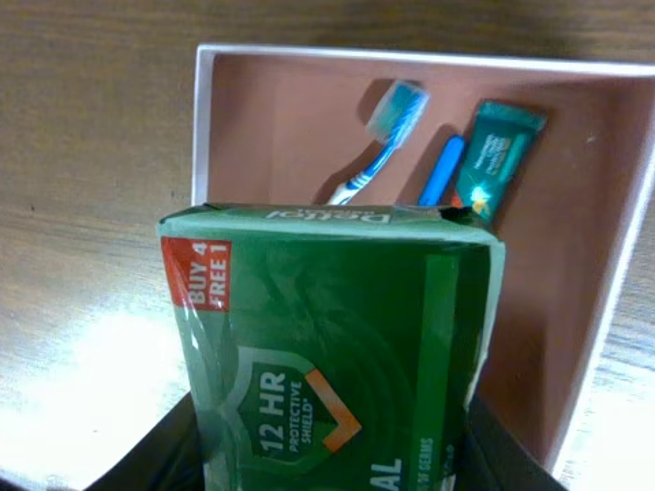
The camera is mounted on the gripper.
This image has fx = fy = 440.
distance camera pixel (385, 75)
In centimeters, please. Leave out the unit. 26.4
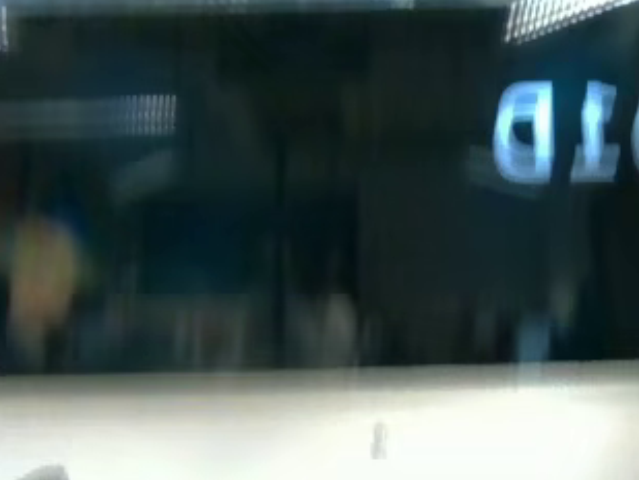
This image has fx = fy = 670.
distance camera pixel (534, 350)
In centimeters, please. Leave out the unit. 64.6
